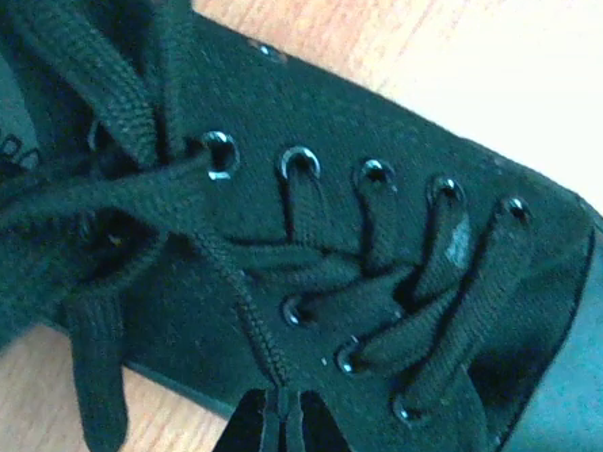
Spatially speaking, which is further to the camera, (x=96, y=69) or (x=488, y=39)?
(x=488, y=39)

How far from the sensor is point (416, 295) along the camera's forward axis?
11.2cm

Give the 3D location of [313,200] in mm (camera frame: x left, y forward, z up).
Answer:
(-2, 102, 5)

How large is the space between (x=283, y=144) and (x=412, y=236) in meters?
0.032

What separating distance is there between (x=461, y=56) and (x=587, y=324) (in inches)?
3.35

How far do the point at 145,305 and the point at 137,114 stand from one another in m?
0.043

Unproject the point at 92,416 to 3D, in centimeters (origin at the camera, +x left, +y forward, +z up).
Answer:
(4.4, 10.9, -4.0)

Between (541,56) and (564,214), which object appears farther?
(541,56)

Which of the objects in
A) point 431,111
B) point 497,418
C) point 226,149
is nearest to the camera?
point 226,149

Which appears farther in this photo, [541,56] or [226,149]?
[541,56]

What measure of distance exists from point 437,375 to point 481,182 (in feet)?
0.140

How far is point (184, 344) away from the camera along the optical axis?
11.0cm

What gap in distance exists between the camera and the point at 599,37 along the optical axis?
0.169m

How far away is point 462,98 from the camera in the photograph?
0.526ft

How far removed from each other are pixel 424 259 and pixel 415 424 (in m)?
0.038

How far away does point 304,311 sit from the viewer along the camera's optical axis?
112 mm

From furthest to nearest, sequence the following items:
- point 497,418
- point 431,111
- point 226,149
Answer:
point 431,111 → point 497,418 → point 226,149

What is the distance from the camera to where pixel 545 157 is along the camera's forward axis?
166 mm

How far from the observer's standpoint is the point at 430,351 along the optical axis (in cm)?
11.2

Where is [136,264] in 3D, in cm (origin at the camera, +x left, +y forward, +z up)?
(2.5, 7.9, -0.6)

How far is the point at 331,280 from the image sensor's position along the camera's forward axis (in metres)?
0.105

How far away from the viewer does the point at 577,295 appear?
0.386 ft

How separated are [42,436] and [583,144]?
18.0 cm
